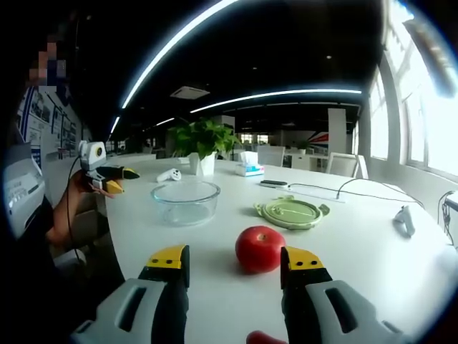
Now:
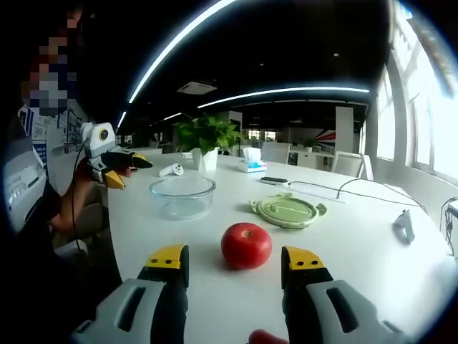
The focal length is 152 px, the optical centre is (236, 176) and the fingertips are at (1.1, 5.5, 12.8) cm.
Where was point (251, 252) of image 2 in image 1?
[268, 255]
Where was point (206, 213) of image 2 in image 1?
[210, 218]
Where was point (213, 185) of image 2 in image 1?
[217, 190]
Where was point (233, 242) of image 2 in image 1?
[248, 245]
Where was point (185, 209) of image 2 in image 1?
[188, 215]
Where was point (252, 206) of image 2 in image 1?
[257, 210]
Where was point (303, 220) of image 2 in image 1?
[308, 221]
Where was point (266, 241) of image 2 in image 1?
[281, 244]
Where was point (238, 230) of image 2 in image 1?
[253, 233]
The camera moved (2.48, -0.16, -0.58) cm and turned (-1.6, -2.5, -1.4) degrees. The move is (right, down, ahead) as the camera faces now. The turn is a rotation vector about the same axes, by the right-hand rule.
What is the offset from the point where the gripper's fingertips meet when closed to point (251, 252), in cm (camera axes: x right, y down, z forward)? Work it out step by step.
In image 1: (268, 255)
Lens distortion: too large to triangulate
Depth ≈ 17.2 cm
Right of the camera ≈ 1.8 cm
Down from the camera ≈ 9.5 cm
From the fingertips = (right, down, depth) - fingertips = (1.8, 9.5, 17.2) - (1.1, 5.5, 12.8) = (0.7, 4.0, 4.4) cm
Is that point where the fingertips would close? no
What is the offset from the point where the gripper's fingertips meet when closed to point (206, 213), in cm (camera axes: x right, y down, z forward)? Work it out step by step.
In image 1: (210, 218)
Lens distortion: small
With the camera's turn undone = (210, 218) rotated by (1.6, 2.5, 1.4) degrees = (216, 213)
Disparity in x = 216 - 206 = 10 px
Pixels from centre = 216 - 236 = -20 px
Depth = (focal length · move right - pixels from centre · move ahead) / disparity = (152 · 2.48 - (-20) · (-0.58)) / 10 = (376.96 - 11.6) / 10 = 365.36 / 10 = 36.5 cm
Right of the camera ≈ -7.5 cm
Down from the camera ≈ 9.1 cm
From the fingertips = (right, down, depth) - fingertips = (-7.5, 9.1, 36.5) - (1.1, 5.5, 12.8) = (-8.6, 3.6, 23.7) cm
Is that point where the fingertips would close? no
